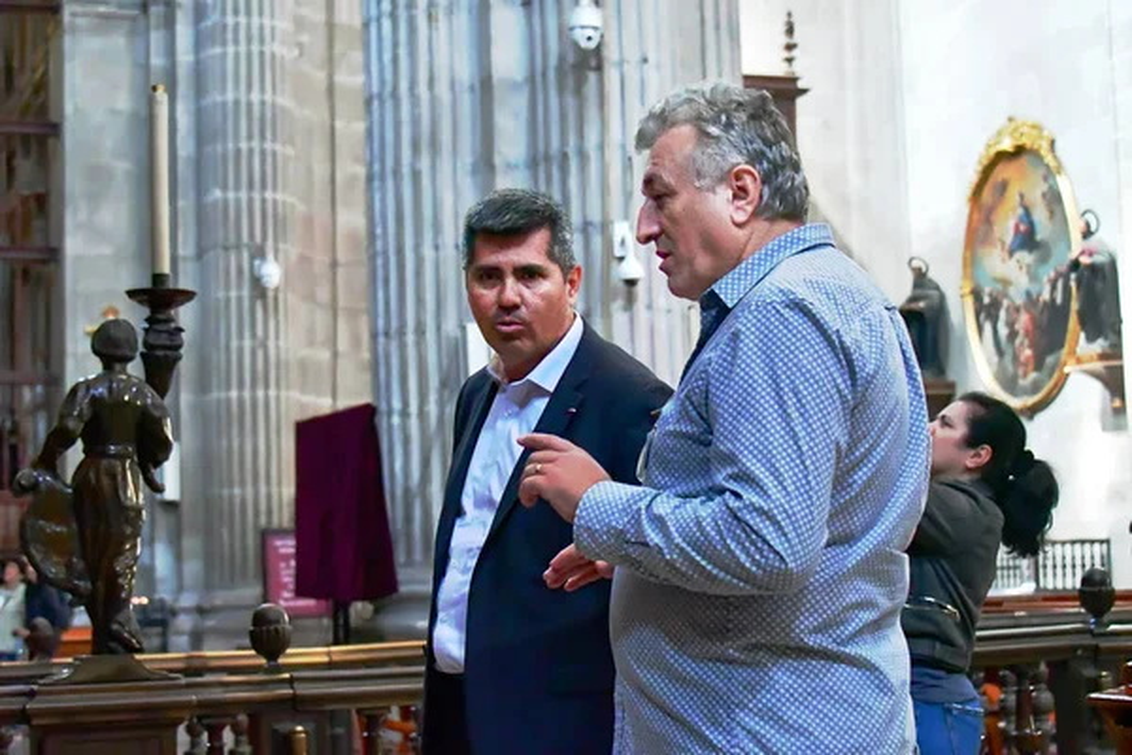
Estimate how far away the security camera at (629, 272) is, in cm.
769.5
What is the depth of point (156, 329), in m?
4.95
